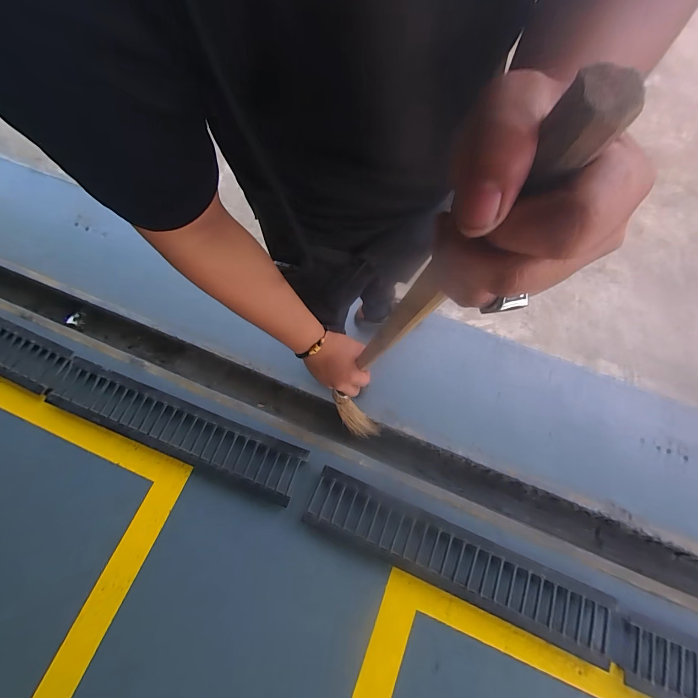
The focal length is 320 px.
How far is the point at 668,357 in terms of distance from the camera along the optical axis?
1.301 meters

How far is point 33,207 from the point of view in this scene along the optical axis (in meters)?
1.476

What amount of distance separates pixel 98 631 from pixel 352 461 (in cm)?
90.6

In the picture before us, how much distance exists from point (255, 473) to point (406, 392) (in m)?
0.627

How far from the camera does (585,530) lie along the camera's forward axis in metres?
1.149

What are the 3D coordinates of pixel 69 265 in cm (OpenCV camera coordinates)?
(-116.0, -34.5, 134.7)

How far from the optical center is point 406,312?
264 mm

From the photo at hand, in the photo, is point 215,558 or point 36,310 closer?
point 215,558

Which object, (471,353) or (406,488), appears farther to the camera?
(471,353)

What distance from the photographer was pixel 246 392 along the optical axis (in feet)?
4.381

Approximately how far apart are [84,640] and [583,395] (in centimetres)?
181.9

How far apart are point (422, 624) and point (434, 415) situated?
25.37 inches

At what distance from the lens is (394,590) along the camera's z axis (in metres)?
1.014

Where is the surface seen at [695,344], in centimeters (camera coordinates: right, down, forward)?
(141.6, -1.8, 132.9)

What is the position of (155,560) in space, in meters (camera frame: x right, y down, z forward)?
(-0.607, 0.666, 1.021)

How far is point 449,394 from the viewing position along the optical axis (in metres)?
1.265

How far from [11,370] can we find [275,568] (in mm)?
1153

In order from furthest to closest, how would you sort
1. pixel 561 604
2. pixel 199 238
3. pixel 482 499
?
pixel 482 499 → pixel 561 604 → pixel 199 238

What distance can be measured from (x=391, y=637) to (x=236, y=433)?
0.795m

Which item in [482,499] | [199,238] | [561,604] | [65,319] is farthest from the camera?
[65,319]

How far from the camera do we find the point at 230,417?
1160 millimetres

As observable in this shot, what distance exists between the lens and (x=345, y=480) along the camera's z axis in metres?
1.102
